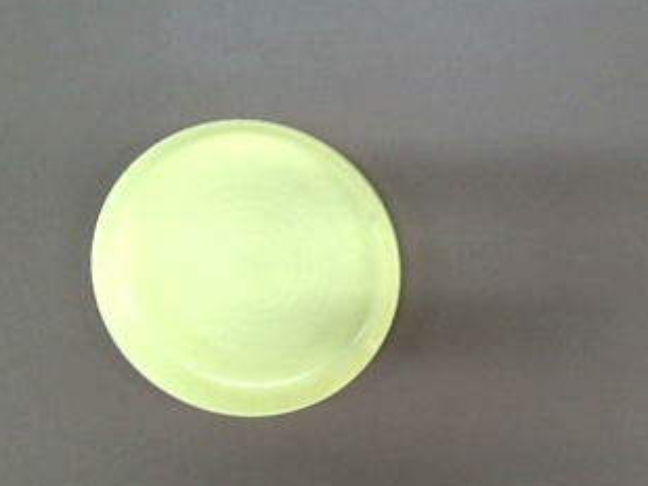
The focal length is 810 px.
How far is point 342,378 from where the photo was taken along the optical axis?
0.51 meters

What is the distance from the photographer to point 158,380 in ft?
1.71

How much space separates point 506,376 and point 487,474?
0.07 meters

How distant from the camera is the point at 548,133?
47.6 centimetres

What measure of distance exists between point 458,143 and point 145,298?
214 millimetres

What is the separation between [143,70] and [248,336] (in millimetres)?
173

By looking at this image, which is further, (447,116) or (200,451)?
(200,451)

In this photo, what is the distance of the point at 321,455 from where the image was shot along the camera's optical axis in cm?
53.6

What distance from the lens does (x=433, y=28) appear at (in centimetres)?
47.0

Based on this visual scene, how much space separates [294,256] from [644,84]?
9.21 inches

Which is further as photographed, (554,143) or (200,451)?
(200,451)

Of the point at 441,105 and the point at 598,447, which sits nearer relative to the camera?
the point at 441,105

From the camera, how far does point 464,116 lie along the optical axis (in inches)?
18.86

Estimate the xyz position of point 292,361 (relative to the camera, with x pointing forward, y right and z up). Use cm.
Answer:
(51.5, -1.9, -7.5)

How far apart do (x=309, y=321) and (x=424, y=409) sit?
0.10 meters

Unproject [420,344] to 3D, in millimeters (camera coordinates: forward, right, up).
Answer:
(513, 62, -65)

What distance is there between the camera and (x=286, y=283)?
0.51 m

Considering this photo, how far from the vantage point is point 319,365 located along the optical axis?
1.680ft

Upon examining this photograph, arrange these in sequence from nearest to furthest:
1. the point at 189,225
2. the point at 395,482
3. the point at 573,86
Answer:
the point at 573,86 < the point at 189,225 < the point at 395,482

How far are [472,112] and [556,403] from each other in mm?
196

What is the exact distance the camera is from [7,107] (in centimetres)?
50.2

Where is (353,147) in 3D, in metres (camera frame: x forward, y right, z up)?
(0.489, 0.018, 0.057)

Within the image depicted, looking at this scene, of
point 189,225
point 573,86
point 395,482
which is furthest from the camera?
point 395,482
